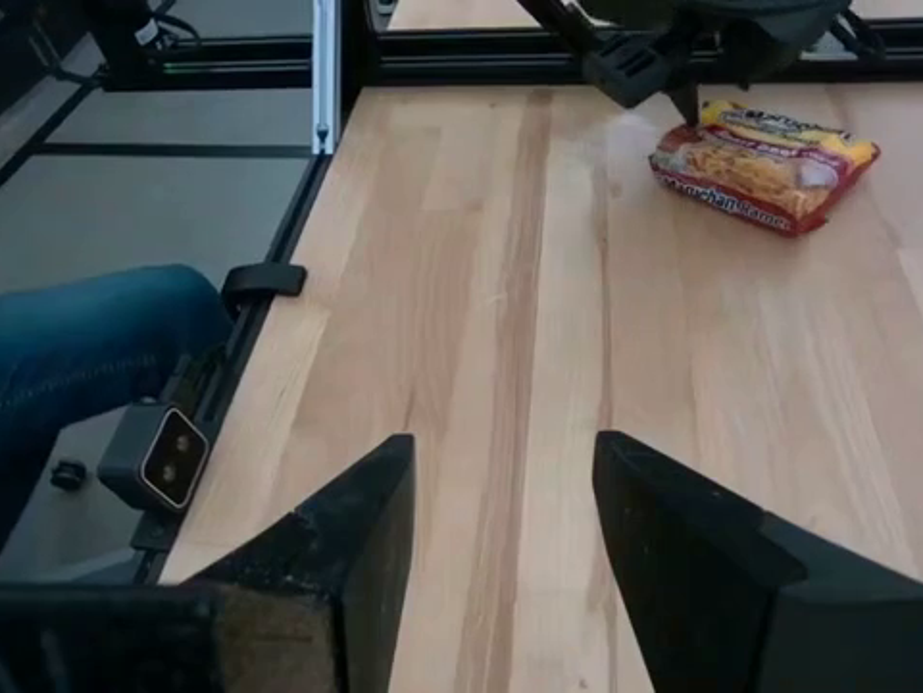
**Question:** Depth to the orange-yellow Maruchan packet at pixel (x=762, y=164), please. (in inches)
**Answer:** roughly 16.5 in

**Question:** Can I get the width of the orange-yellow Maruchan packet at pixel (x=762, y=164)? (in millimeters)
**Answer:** roughly 124 mm

